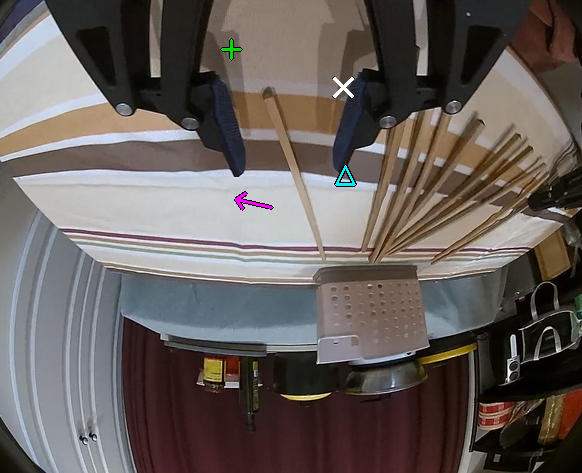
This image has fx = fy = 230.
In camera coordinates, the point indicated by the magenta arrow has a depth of 0.190 m.
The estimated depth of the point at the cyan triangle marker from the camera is 0.166 m.
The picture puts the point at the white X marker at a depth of 0.103 m.
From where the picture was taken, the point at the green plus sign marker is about 0.081 m away.
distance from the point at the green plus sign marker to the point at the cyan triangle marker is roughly 0.118 m
